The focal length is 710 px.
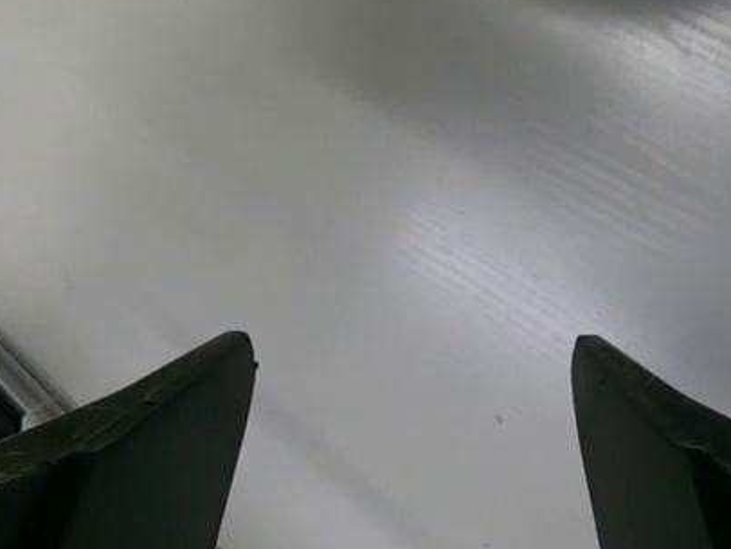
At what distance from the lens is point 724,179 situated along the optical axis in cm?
21.3

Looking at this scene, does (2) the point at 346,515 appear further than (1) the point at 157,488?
Yes

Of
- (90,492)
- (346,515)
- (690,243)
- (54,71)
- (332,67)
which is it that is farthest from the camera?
(54,71)

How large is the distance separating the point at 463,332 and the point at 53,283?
31.1 centimetres

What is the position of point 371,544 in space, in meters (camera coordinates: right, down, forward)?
(0.004, 0.132, 0.350)

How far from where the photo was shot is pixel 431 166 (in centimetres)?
28.0

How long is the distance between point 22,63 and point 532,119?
0.34m

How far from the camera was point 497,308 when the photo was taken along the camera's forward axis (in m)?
0.28

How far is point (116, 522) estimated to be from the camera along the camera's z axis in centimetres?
9.2

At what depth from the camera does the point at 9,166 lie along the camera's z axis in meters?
0.48

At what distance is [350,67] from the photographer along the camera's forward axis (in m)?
0.29

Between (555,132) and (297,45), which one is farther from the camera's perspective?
(297,45)

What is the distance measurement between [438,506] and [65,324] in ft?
0.95

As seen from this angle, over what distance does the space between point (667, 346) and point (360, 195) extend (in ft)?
0.46

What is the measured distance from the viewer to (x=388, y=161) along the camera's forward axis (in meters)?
0.29

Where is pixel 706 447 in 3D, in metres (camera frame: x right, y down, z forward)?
(0.042, 0.021, 0.083)

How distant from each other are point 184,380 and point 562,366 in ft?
0.59

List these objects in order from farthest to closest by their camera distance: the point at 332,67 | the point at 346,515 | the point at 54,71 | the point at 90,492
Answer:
the point at 54,71, the point at 346,515, the point at 332,67, the point at 90,492

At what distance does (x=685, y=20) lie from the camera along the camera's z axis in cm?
20.9

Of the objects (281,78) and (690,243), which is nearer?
(690,243)

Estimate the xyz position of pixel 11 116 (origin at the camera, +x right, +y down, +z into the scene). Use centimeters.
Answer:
(-22.3, -10.1, 46.6)

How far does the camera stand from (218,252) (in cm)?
37.1

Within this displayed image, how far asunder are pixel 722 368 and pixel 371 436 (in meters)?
0.16
